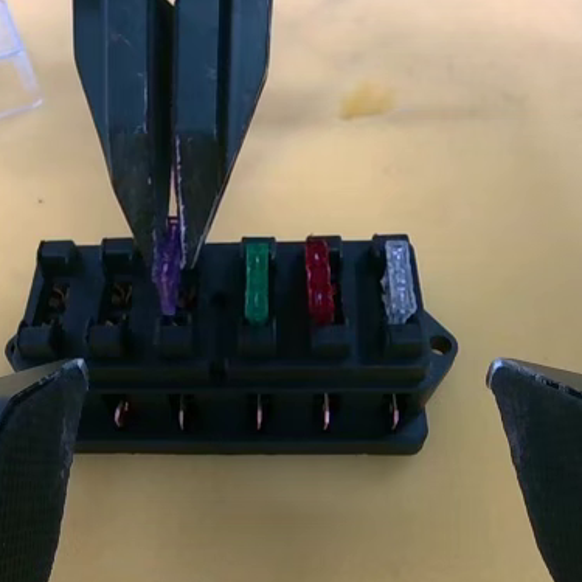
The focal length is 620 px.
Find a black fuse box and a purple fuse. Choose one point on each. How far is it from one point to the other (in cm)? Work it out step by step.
Black fuse box: pixel (202, 379), depth ≈ 12.8 cm
Purple fuse: pixel (166, 263), depth ≈ 12.6 cm
Difference in the image plane ≈ 2.5 cm
Depth difference = 12.8 − 12.6 = 0.2 cm
Straight-line distance = √(difference in the image plane² + depth difference²) = √(2.5² + 0.2²) = 2.5 cm
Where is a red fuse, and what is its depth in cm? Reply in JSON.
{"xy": [315, 250], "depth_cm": 13.0}
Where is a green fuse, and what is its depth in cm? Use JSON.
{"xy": [256, 253], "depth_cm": 13.1}
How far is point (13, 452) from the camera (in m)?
0.072
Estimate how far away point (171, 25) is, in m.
0.115
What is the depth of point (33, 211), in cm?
18.4
